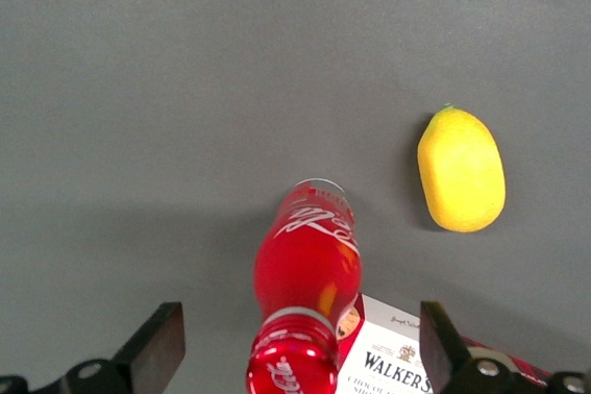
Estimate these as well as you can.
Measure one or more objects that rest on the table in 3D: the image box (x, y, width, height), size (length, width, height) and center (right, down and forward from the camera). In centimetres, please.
1. yellow lemon: [418, 105, 88, 127], [8.0, 4.7, 4.4], [10.6, -2.0, 26.2] cm

